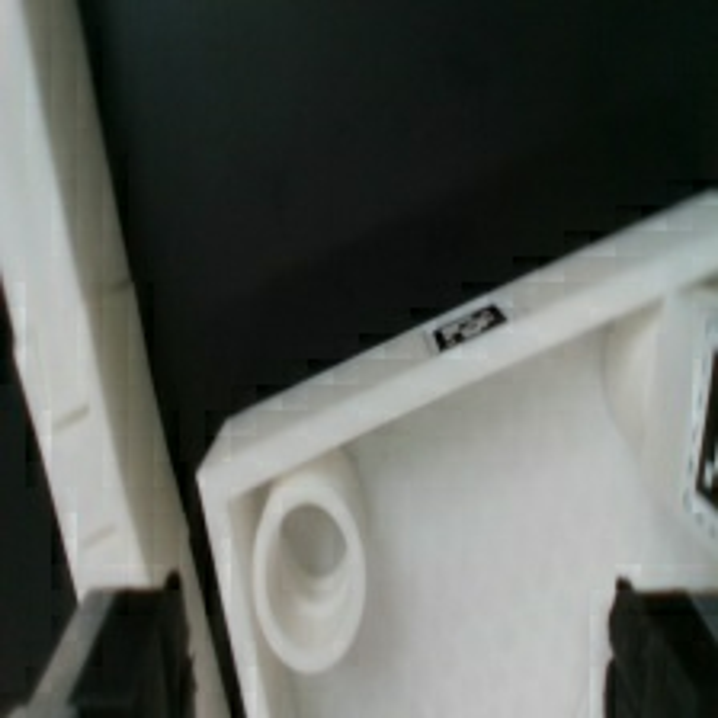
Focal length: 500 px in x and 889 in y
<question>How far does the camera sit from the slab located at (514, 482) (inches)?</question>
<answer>The slab located at (514, 482) sits about 6.7 in away.</answer>
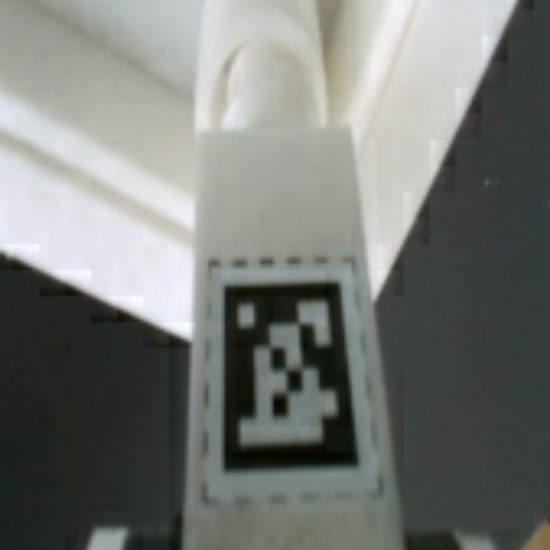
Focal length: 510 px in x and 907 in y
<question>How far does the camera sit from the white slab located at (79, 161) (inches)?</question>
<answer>The white slab located at (79, 161) sits about 5.2 in away.</answer>
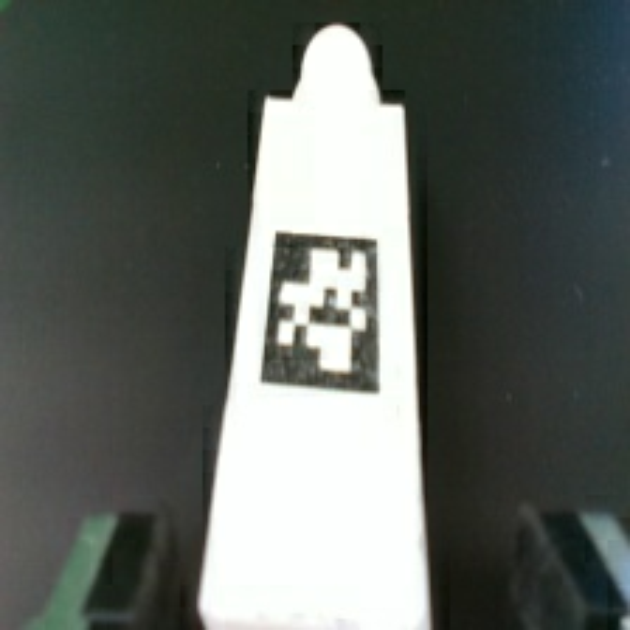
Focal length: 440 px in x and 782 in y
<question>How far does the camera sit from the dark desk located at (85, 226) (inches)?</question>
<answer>The dark desk located at (85, 226) sits about 5.1 in away.</answer>
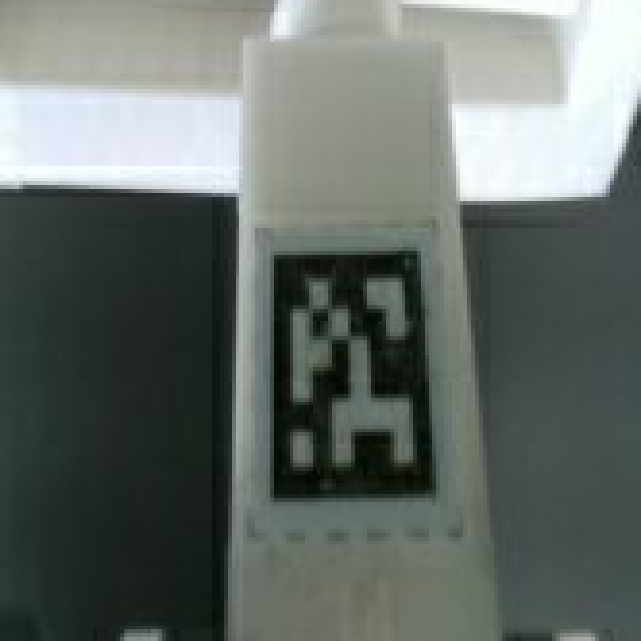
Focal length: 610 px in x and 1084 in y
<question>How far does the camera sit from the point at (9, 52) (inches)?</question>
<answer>The point at (9, 52) sits about 6.5 in away.</answer>
